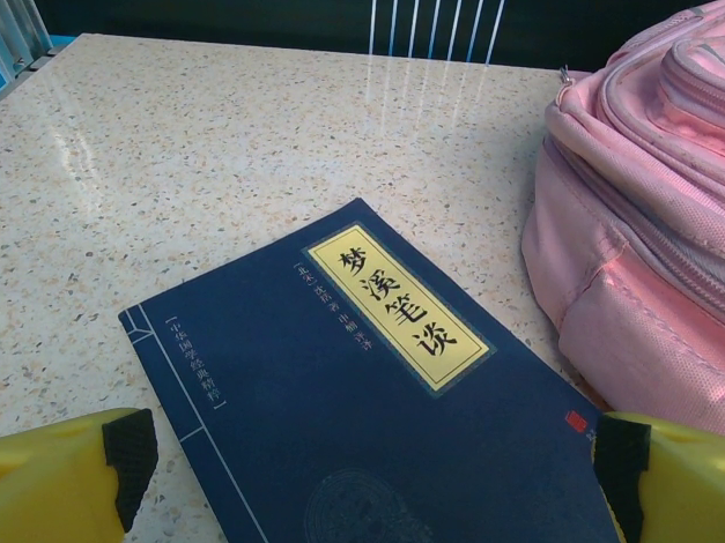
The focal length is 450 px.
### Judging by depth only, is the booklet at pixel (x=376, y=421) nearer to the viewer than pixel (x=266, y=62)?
yes

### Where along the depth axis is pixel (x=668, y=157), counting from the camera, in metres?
approximately 0.171 metres

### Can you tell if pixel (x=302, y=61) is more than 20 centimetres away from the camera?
yes

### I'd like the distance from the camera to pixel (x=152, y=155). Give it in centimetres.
approximately 28.1 centimetres

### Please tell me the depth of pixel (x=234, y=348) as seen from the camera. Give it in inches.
approximately 7.3 inches

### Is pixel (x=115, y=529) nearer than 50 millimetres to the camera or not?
no

